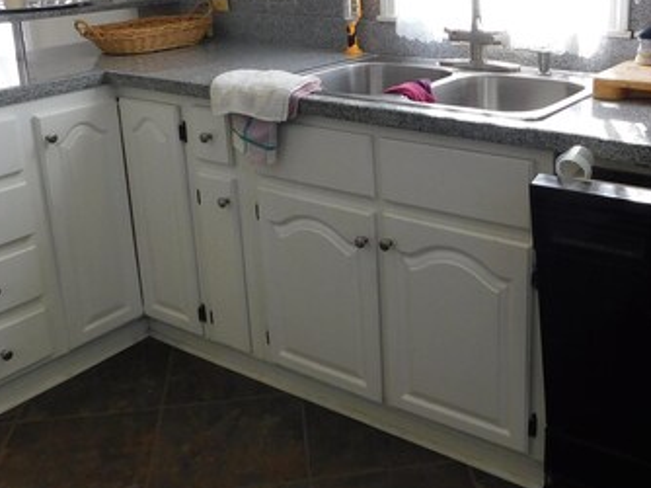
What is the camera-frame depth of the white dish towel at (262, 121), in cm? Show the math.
Edges: (209, 89), (320, 89)
True span across the view ≈ 27.4 cm
Span in the image = 320 - 209 = 111 px
Focal length ≈ 810 px
Depth = focal length * true span / span in the image = 810 * 27.4 / 111 = 199.9 cm
